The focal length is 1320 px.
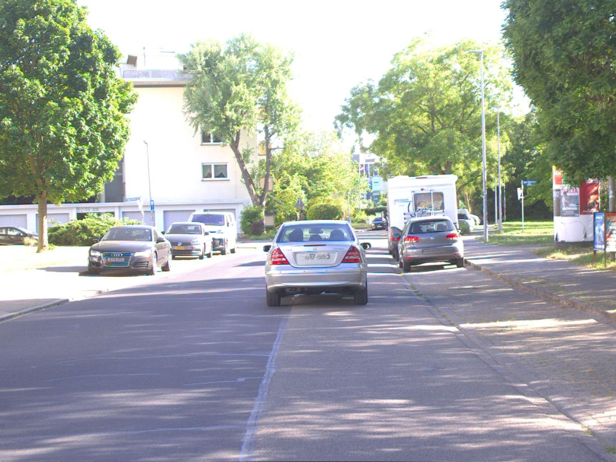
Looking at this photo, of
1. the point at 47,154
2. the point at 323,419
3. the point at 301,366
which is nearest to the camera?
the point at 323,419

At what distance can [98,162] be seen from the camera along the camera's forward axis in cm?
5242

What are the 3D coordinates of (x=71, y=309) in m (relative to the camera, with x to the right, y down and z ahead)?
(-4.24, 1.39, 23.67)

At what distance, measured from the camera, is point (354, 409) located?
35.1 ft

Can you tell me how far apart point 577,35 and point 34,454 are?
50.5 feet

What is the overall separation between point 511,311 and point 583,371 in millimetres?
7467

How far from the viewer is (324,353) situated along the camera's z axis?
49.0 feet

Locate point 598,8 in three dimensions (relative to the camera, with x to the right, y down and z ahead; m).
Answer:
(4.78, -3.65, 21.71)

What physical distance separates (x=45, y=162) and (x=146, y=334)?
3680 cm

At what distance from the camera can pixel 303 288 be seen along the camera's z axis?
67.8 feet

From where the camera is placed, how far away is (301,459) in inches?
329

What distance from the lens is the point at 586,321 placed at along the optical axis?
1801 centimetres

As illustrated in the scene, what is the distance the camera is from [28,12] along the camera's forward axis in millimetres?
51103

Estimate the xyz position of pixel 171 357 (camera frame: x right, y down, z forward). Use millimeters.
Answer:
(-1517, 1396, 14731)

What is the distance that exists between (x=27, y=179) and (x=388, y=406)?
44.0 metres

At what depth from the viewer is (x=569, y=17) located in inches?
877

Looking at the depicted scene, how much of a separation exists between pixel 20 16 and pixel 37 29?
4.35 ft

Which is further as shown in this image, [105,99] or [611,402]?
[105,99]

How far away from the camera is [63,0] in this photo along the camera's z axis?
51081mm

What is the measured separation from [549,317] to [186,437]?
35.0 ft

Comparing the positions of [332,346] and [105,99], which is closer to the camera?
[332,346]

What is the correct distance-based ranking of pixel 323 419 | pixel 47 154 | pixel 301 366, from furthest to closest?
pixel 47 154, pixel 301 366, pixel 323 419

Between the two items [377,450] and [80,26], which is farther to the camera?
[80,26]
